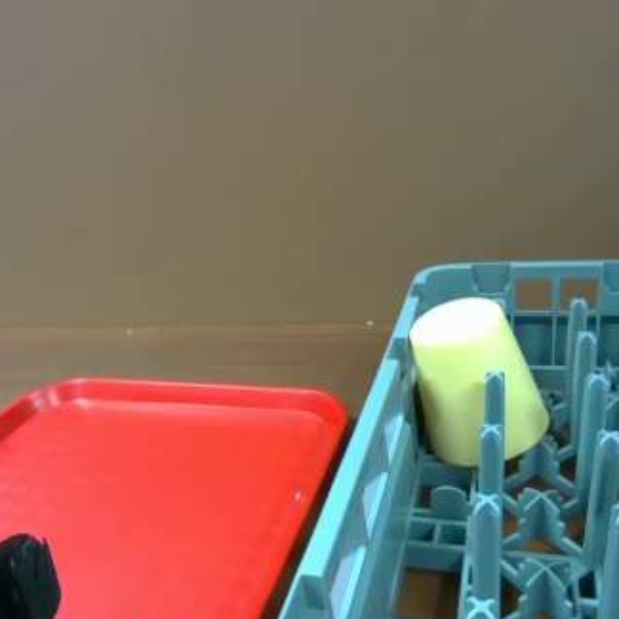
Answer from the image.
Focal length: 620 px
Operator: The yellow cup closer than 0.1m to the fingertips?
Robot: No.
